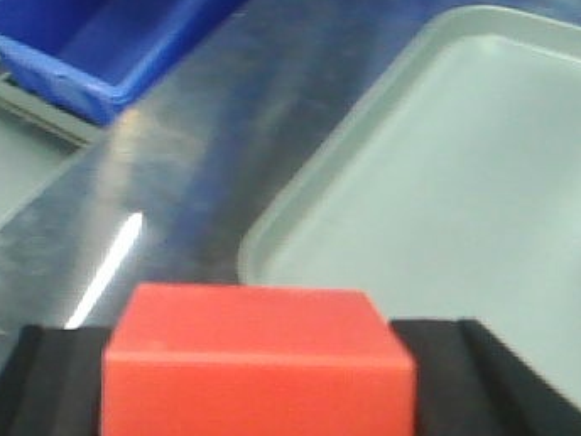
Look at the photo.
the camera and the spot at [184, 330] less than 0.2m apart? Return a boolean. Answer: true
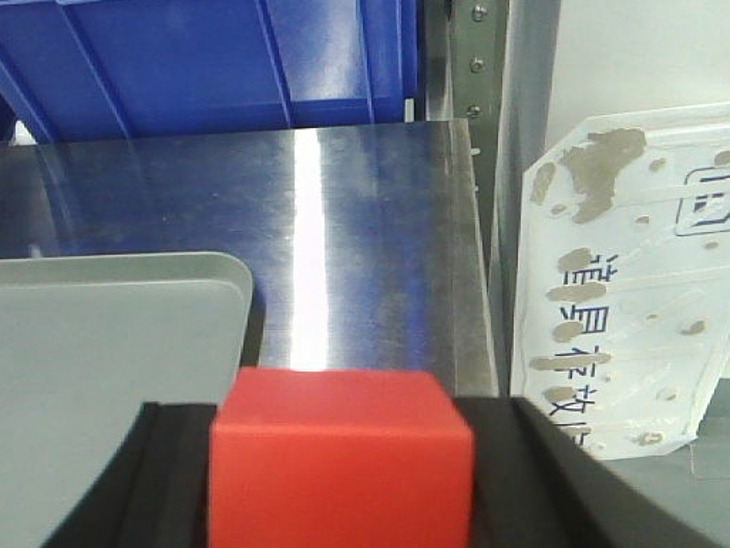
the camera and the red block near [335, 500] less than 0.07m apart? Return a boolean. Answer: false
